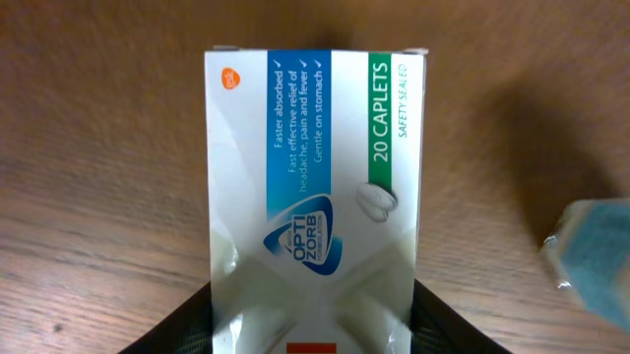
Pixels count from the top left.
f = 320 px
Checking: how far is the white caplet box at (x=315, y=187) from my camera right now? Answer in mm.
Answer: I'd say 71 mm.
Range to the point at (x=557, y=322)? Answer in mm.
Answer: 124 mm or so.
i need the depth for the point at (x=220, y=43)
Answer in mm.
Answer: I'd estimate 115 mm.
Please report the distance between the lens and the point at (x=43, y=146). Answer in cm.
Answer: The point at (x=43, y=146) sits about 11.6 cm away.
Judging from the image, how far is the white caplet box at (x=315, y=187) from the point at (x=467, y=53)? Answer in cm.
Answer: Roughly 8.7 cm.
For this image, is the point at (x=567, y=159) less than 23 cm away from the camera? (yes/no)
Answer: Yes.
